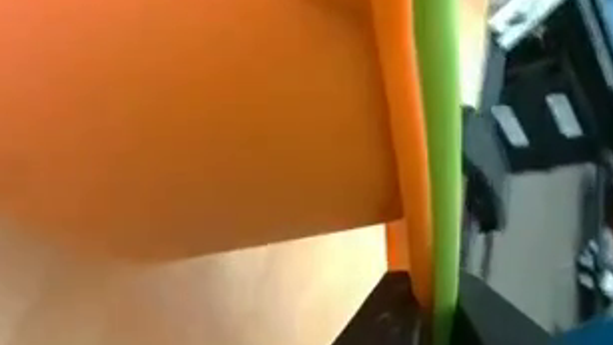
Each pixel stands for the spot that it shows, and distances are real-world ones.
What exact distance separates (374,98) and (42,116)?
0.129 ft

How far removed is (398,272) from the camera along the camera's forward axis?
0.10 m

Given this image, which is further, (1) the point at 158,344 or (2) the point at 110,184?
(1) the point at 158,344

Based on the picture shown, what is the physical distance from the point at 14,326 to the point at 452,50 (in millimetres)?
81

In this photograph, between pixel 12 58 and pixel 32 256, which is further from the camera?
pixel 32 256

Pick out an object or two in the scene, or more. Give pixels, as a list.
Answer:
- orange handle (400, 262)

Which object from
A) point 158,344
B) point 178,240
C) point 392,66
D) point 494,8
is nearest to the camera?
point 392,66

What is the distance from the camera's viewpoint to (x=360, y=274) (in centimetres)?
18.8

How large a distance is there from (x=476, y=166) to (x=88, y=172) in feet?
0.67

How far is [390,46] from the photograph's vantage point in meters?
0.07

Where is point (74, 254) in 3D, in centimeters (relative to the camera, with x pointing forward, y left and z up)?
(11.7, 4.0, -1.4)

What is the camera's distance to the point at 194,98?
0.247 feet

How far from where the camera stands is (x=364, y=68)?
71 millimetres

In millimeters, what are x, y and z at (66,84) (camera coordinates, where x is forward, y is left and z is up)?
(77, 27, 10)

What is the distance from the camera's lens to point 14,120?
8.1 centimetres

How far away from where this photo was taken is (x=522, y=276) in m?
2.61

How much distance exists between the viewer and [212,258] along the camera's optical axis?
14.3cm
